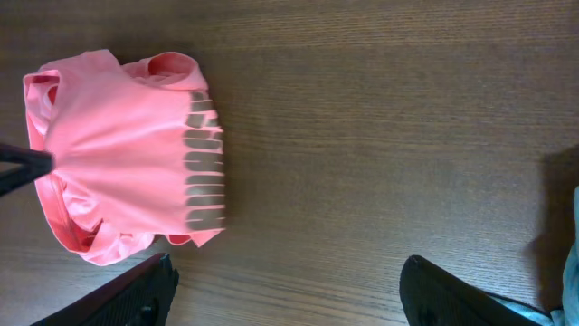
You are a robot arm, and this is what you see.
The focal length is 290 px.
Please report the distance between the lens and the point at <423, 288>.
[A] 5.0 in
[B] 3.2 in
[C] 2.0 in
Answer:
[B] 3.2 in
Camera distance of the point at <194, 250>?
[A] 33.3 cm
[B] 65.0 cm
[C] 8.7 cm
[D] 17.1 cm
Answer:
[A] 33.3 cm
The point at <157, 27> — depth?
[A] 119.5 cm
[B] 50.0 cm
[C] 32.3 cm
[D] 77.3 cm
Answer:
[C] 32.3 cm
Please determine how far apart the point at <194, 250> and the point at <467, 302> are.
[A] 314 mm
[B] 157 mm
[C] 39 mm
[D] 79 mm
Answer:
[A] 314 mm
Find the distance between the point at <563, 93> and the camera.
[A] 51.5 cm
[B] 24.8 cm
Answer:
[B] 24.8 cm
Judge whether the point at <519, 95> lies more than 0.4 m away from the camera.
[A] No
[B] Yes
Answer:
[A] No
